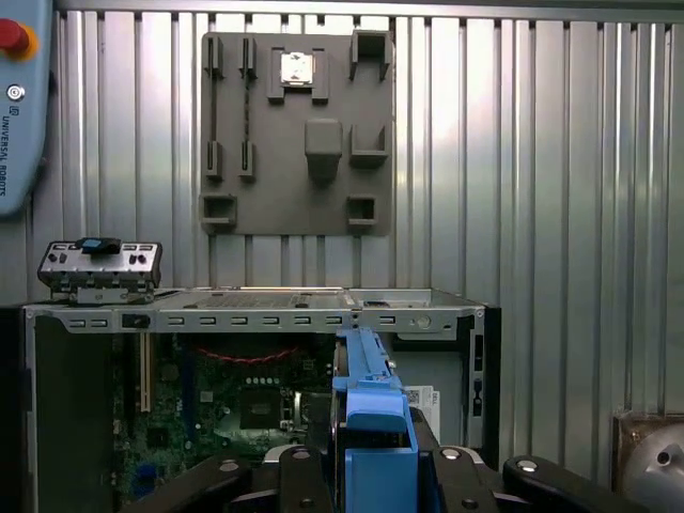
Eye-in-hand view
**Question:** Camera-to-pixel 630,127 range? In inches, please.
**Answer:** Depth: 19.1 inches.

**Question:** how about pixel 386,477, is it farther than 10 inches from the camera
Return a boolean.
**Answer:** False

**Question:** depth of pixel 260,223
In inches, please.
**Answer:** Roughly 18.1 inches.

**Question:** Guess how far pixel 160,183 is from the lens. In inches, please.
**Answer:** Its depth is about 18.3 inches.

